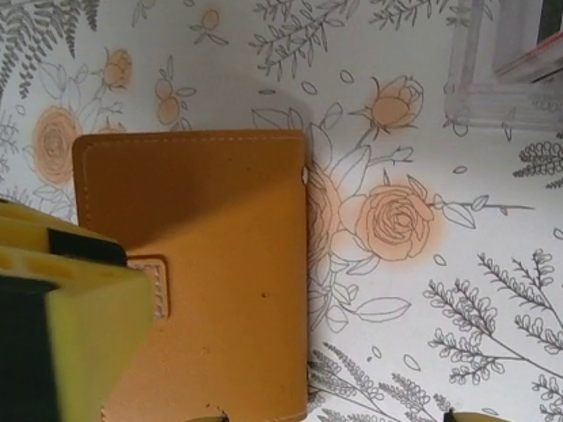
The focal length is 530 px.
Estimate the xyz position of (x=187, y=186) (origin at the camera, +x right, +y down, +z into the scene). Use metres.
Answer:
(-0.031, -0.008, 0.179)

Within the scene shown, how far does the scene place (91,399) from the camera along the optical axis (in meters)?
0.113

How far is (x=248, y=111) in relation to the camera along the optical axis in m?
0.213

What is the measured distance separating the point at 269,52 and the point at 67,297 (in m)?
0.133

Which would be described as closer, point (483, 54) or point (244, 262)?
point (483, 54)

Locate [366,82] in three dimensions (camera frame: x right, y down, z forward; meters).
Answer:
(0.030, -0.045, 0.184)

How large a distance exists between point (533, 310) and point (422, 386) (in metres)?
0.046

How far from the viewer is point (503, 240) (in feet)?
0.519

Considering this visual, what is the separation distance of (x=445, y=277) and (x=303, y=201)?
0.056 meters

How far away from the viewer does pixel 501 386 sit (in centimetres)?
15.8

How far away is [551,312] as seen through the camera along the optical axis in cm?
15.0

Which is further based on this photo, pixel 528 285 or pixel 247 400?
pixel 247 400

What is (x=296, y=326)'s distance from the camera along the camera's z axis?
0.188 meters

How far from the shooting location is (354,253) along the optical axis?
0.187 meters

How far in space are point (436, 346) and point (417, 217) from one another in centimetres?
4.3

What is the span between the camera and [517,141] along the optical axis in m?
0.156

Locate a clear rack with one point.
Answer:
(491, 88)

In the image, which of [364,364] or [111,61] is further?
[111,61]
